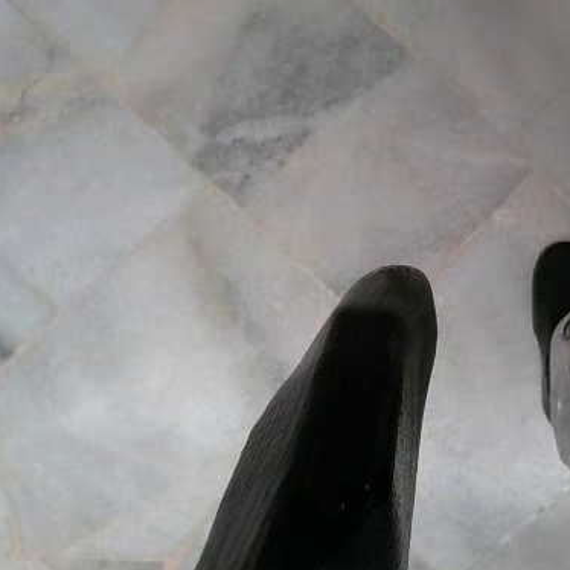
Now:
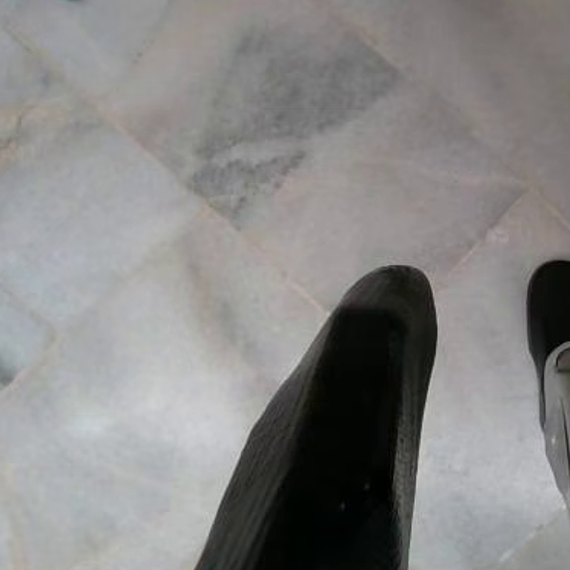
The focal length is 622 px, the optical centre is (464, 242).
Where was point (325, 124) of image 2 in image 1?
[331, 101]
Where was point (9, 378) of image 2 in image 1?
[9, 353]
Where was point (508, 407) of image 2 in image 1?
[510, 389]
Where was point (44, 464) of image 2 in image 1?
[43, 440]
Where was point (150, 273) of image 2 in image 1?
[152, 250]
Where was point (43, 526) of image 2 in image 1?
[40, 503]
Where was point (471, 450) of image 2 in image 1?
[473, 431]
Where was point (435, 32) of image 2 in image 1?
[442, 11]
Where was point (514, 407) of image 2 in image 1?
[517, 389]
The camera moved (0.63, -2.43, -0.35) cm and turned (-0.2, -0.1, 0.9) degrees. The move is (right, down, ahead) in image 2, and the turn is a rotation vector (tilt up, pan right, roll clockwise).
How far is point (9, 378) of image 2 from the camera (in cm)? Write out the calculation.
In image 1: (9, 353)
Lens distortion: small
Corrected for the turn = (9, 353) rotated by (0.2, 0.1, -0.9) degrees = (13, 358)
Parallax in y = 358 - 378 = -20 px
Pixels from centre = 358 - 242 = 116 px
Depth = (focal length · move down - pixels from centre · move ahead) / parallax = (622 · (-2.43) - 116 · (-0.35)) / (-20) = (-1511.46 - (-40.6)) / (-20) = -1470.86 / (-20) = 73.5 cm
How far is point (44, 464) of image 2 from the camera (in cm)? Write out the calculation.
In image 1: (43, 440)
Lens distortion: small
Corrected for the turn = (43, 440) rotated by (0.2, 0.1, -0.9) degrees = (48, 444)
Parallax in y = 444 - 464 = -20 px
Pixels from centre = 444 - 242 = 202 px
Depth = (focal length · move down - pixels from centre · move ahead) / parallax = (622 · (-2.43) - 202 · (-0.35)) / (-20) = (-1511.46 - (-70.7)) / (-20) = -1440.76 / (-20) = 72.0 cm
